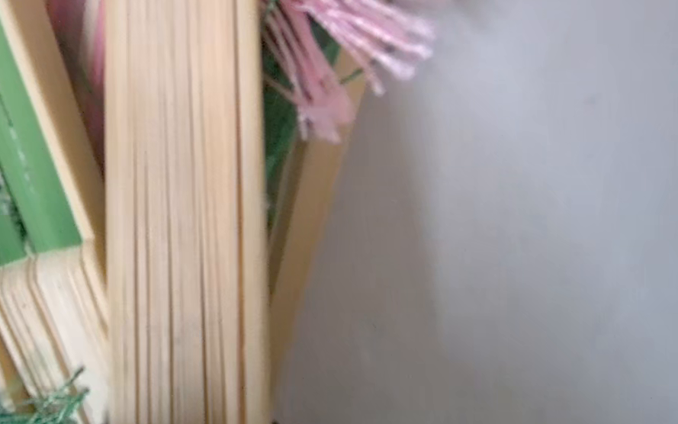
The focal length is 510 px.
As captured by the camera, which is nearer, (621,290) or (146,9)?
(146,9)

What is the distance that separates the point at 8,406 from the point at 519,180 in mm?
100

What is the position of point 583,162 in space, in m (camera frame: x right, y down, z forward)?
(0.035, -0.008, 0.093)

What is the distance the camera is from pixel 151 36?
7.2 centimetres

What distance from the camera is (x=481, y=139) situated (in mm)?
96

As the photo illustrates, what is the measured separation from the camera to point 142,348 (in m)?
0.076

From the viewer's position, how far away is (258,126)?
0.075 metres

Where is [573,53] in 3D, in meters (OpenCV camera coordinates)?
(0.034, -0.024, 0.092)

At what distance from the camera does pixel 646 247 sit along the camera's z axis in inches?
3.66

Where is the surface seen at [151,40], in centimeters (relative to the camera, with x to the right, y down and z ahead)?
(-2.8, -2.4, 7.2)

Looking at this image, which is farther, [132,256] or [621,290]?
[621,290]

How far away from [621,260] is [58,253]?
0.090 metres

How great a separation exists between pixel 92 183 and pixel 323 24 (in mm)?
47

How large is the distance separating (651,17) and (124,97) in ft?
0.260

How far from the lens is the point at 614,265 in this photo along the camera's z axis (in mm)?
94

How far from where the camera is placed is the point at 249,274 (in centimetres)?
7.8

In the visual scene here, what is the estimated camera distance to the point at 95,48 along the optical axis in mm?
85

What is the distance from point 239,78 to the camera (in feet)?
0.244

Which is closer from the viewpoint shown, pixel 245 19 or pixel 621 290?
pixel 245 19

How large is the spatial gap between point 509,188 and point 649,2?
0.104 ft
